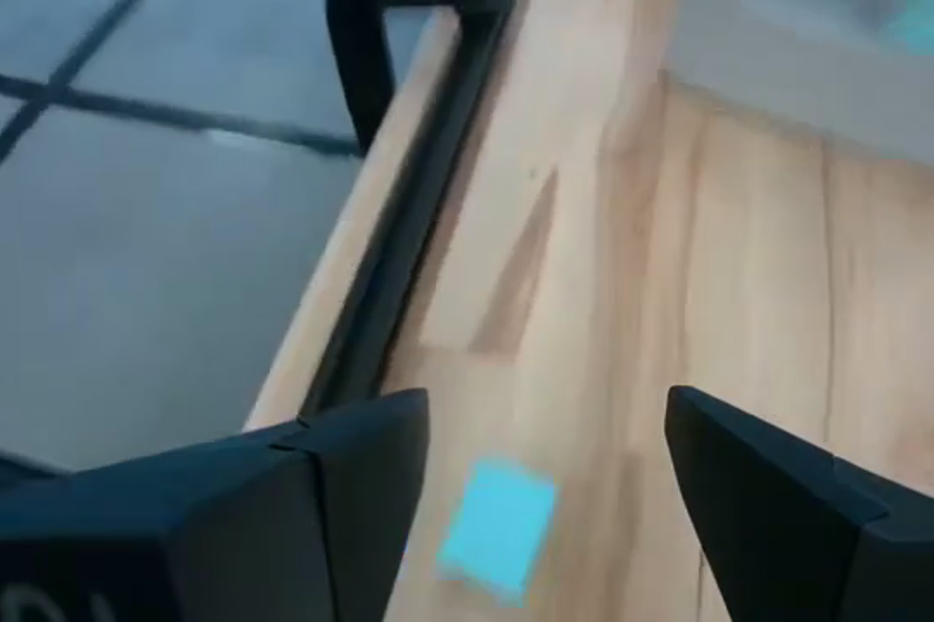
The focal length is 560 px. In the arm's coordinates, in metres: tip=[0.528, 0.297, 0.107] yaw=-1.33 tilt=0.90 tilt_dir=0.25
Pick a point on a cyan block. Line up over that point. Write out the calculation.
Cyan block: at (488, 552)
Spot straight below the gripper: (534, 520)
Error right in the picture ≈ -0.016 m
Error up in the picture ≈ -0.010 m
Picture right, in the arm's axes = (cos(yaw), sin(yaw)) = (cos(-1.33), sin(-1.33)) = (0.238, -0.971)
Picture up, in the arm's axes = (-sin(yaw), cos(yaw)) = (0.971, 0.238)
Move = error right × picture right + error up × picture up = -0.016 × (0.238, -0.971) + (-0.010) × (0.971, 0.238) = (-0.014, 0.013) m
New position = tip + move = (0.528, 0.297) + (-0.014, 0.013) = (0.514, 0.310) m
Length of the move = √((-0.014)² + 0.013²) = 0.019 m
Lined up already (within 0.02 m)? 0.019 < 0.02, so yes
